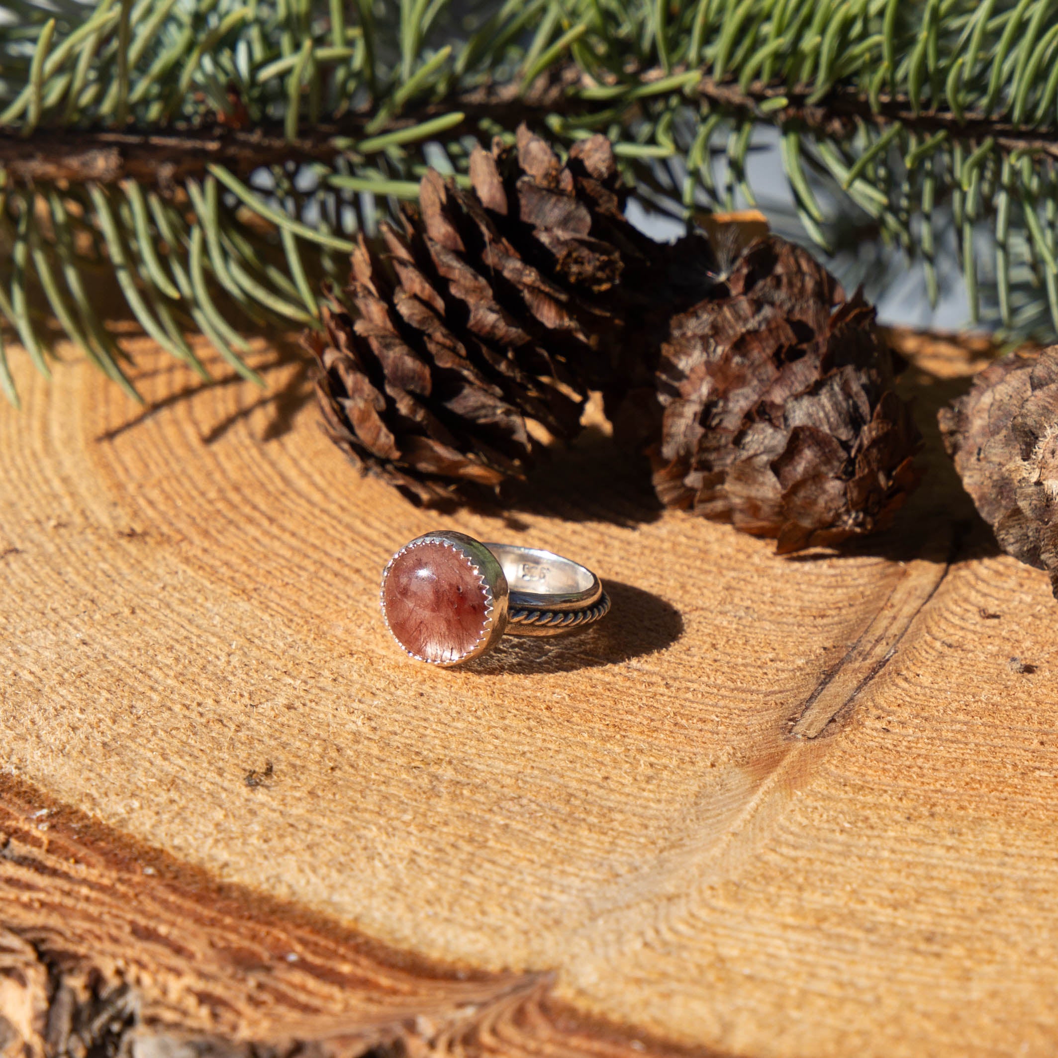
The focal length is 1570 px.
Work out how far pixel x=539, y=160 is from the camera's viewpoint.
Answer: approx. 17.1 cm
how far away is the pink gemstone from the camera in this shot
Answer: approx. 15.5 cm
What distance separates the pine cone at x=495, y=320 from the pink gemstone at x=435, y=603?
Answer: approx. 3.2 cm
